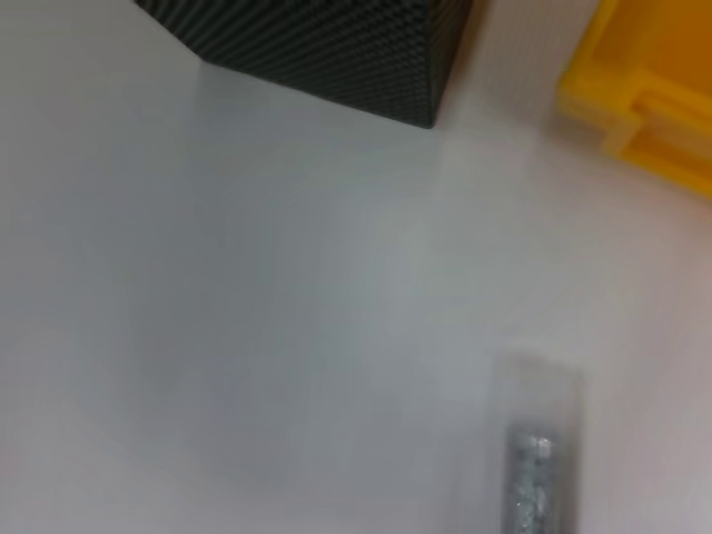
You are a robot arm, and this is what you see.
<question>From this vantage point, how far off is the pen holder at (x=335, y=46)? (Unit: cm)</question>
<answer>About 13.6 centimeters</answer>
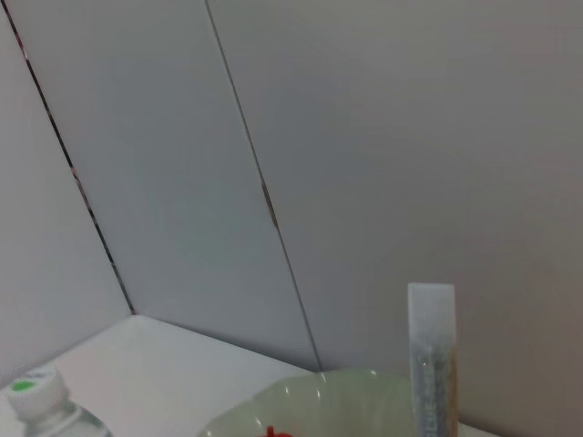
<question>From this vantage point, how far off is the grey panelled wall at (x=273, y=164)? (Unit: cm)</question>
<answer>About 50.1 centimeters</answer>
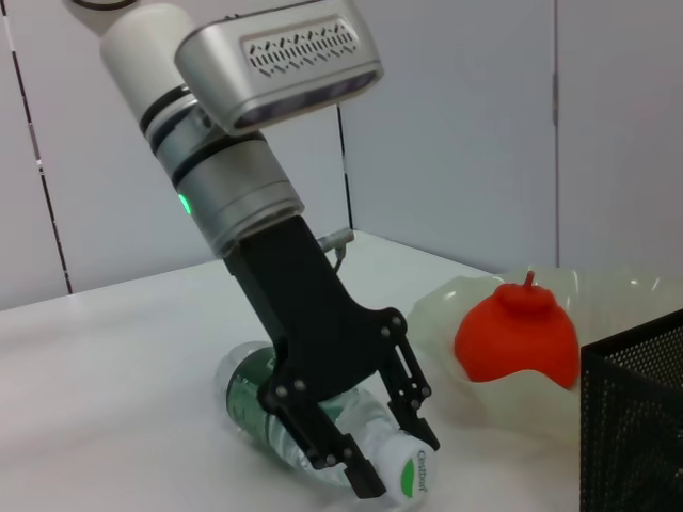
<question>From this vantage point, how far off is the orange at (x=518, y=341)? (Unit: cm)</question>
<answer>About 43.7 centimeters</answer>
